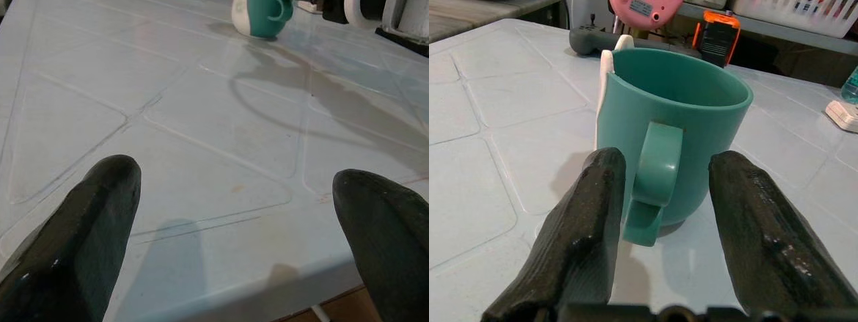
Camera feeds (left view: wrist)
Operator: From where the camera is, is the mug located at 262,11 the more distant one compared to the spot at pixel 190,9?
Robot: Nope
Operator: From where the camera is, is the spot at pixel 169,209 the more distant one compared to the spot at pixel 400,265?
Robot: Yep
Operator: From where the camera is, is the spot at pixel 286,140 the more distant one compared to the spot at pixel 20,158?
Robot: Yep
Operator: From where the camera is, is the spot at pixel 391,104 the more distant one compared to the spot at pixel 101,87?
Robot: Yep
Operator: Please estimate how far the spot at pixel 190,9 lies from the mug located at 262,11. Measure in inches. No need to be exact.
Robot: About 7 inches
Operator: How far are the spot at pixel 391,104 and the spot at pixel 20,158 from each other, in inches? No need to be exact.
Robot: About 13 inches
